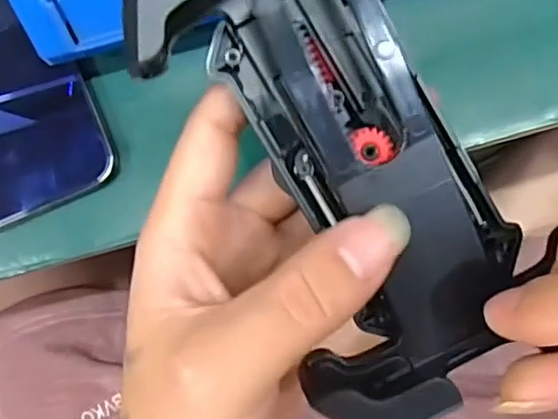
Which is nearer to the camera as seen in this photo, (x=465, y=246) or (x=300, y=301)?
(x=300, y=301)

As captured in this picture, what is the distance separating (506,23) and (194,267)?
16.8 centimetres

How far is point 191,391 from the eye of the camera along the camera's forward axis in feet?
0.484

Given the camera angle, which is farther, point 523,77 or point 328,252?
point 523,77

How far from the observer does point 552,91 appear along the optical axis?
0.825 feet

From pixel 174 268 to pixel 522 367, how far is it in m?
0.093

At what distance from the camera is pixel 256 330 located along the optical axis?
147 millimetres

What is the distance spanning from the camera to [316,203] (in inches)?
7.15

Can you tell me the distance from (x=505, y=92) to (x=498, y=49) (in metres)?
0.018

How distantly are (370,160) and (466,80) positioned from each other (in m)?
0.097

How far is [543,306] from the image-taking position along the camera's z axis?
5.79 inches

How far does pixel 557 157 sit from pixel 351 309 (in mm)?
364

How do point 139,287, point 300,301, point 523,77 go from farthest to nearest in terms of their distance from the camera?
point 523,77 > point 139,287 > point 300,301

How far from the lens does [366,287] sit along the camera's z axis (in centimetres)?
15.9

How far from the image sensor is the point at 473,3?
0.827ft

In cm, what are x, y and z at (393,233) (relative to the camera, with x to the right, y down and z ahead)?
(2.9, 0.6, 16.2)

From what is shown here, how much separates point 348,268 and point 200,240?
4.5 cm

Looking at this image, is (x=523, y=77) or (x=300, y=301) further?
(x=523, y=77)

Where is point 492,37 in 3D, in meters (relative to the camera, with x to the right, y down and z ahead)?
(0.086, -0.069, 0.252)

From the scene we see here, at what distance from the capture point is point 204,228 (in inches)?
7.05

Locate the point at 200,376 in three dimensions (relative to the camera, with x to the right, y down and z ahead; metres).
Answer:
(-0.019, 0.040, 0.147)

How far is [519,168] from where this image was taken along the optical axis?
45.9 cm

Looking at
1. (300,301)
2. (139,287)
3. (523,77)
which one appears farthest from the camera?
(523,77)
